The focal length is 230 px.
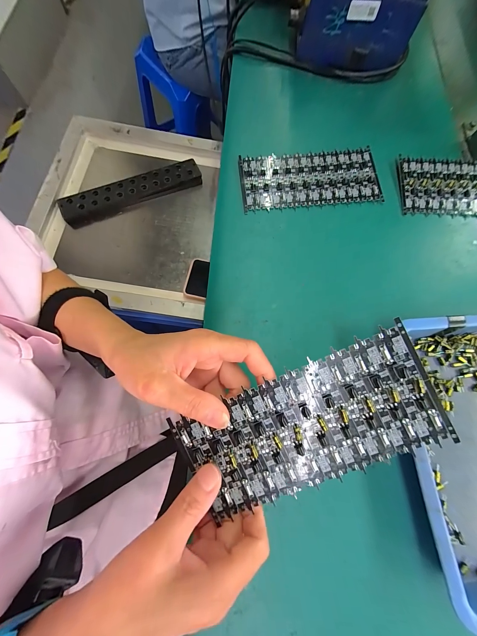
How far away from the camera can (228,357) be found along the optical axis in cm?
15.5

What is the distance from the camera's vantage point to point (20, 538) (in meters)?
0.18

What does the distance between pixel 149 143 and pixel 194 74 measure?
0.37 metres

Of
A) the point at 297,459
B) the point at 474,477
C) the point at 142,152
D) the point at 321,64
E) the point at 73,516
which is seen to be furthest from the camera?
the point at 142,152

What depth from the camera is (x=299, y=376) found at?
0.15 meters

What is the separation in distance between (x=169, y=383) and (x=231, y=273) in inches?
8.79

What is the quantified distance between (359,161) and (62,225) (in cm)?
53.6

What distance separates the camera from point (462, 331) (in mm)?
221

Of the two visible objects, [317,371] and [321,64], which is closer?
[317,371]

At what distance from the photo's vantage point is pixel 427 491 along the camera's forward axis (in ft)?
0.58

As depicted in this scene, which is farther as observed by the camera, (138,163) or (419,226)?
(138,163)

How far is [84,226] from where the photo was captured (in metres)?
0.48

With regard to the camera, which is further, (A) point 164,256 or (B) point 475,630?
(A) point 164,256

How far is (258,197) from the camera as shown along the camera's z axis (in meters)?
0.28

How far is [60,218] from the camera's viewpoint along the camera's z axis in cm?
47.1

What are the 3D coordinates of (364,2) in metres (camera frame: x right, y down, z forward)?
(0.152, -0.380, 0.282)

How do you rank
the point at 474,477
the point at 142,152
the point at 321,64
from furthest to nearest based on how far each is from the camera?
the point at 142,152, the point at 321,64, the point at 474,477

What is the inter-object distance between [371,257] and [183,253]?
1.108 ft

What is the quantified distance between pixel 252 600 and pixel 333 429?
0.497 ft

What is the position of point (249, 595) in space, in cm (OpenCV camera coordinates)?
(0.9, 20.9, 17.7)

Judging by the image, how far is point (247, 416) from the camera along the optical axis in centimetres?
15.7

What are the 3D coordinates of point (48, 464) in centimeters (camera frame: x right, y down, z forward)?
(-15.1, 11.6, 18.6)

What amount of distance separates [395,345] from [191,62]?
93.7 cm
